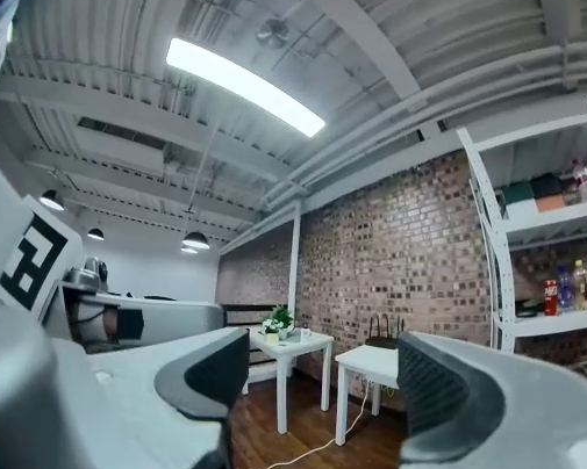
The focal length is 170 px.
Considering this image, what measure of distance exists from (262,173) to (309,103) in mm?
1047

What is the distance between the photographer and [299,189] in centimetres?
244.0

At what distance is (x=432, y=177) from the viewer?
1224 mm

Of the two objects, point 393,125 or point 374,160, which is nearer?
point 393,125

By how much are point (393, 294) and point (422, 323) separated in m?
0.343

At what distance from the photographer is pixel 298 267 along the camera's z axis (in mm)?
2525

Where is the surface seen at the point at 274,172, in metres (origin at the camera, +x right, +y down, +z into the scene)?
(-0.262, -0.841, 2.341)

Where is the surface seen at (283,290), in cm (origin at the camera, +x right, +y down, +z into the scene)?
(-17.6, 88.0, 268.2)

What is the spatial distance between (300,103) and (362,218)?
1.249 metres

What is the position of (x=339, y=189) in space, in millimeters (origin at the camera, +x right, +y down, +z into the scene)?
(590, -585, 2183)

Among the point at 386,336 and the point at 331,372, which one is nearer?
the point at 386,336

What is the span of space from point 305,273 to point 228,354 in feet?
7.693

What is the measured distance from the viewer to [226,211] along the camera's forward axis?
12.251 ft

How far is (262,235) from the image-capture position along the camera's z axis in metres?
3.875

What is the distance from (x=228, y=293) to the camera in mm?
5013

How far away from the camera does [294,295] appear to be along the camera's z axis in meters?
2.238

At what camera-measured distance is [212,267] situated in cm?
566.2

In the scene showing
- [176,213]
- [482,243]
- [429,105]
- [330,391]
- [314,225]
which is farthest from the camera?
[176,213]

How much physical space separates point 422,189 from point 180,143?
2.535 meters

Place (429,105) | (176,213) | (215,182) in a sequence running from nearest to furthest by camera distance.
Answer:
(429,105) → (215,182) → (176,213)

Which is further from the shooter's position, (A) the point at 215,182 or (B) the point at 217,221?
(B) the point at 217,221

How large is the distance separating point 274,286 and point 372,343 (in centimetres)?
201.7

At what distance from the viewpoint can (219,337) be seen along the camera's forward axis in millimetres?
72
